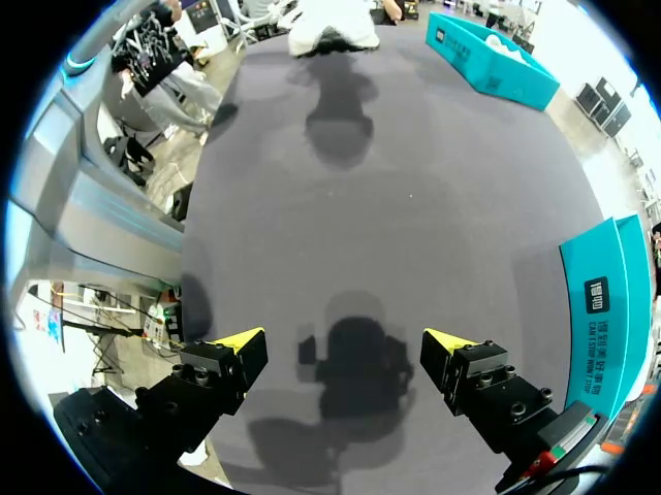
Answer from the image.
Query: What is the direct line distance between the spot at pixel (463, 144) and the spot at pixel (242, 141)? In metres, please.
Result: Straight line: 0.401 m.
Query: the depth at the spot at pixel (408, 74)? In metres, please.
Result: It's 0.370 m away.
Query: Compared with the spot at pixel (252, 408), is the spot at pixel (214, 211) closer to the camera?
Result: nope
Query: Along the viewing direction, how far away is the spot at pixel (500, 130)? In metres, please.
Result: Roughly 0.315 m from the viewpoint.
